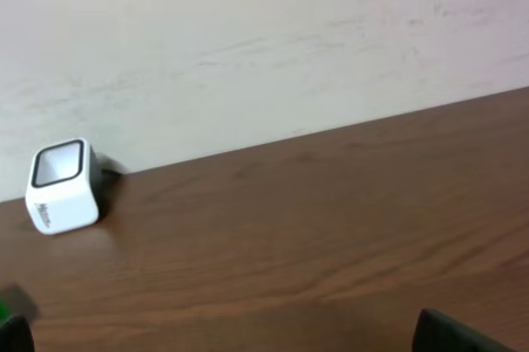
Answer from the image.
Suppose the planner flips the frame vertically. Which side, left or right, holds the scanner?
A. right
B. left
B. left
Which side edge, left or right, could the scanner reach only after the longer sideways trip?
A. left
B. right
B. right
